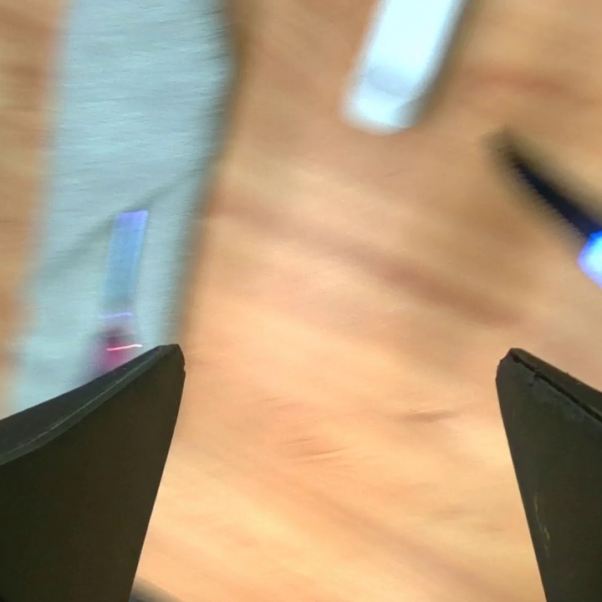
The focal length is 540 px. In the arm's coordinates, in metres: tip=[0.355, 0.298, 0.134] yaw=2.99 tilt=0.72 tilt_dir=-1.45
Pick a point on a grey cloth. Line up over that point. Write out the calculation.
Grey cloth: at (146, 69)
Spot straight below the gripper: (396, 287)
Offset right in the picture: about -0.117 m
Offset up in the picture: about 0.105 m
Picture right, in the arm's axes = (cos(yaw), sin(yaw)) = (cos(2.99), sin(2.99)) = (-0.989, 0.151)
Picture up, in the arm's axes = (-sin(yaw), cos(yaw)) = (-0.151, -0.989)
Move = offset right * picture right + offset up * picture up = -0.117 * (-0.989, 0.151) + 0.105 * (-0.151, -0.989) = (0.100, -0.122) m
New position = tip + move = (0.355, 0.298) + (0.100, -0.122) = (0.455, 0.176) m
Distance to move = sqrt(0.100^2 + (-0.122)^2) = 0.158 m
Lined up before the move (within 0.02 m)? 0.158 >= 0.02, so no
